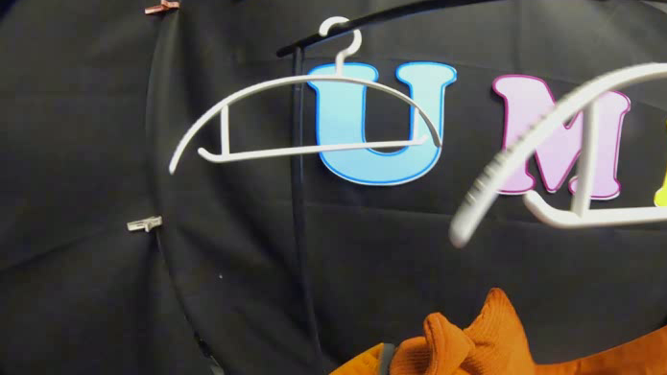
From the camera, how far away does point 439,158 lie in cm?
60.8

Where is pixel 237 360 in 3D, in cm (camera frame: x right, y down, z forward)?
(-39.2, 69.6, 92.6)

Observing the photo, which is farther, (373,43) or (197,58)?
(197,58)

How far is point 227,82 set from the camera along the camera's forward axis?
74.2 cm

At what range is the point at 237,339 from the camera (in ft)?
2.989

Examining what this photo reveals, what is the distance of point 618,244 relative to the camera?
0.483m

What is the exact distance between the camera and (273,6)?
672mm

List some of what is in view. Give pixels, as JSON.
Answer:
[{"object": "bare white hanger", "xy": [631, 142]}]

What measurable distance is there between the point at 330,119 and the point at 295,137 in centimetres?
23.9

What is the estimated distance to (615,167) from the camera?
0.467 m

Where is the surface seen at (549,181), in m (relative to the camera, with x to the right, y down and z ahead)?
(0.448, -0.020, 0.529)

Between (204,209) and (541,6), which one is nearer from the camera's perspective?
(541,6)

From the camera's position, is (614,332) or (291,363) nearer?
(614,332)

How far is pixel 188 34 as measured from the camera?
2.439ft

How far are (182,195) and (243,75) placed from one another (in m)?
0.408

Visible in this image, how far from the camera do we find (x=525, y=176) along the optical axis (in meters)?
0.541

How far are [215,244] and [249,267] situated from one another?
12.4 cm

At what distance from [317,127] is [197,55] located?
46.4 cm
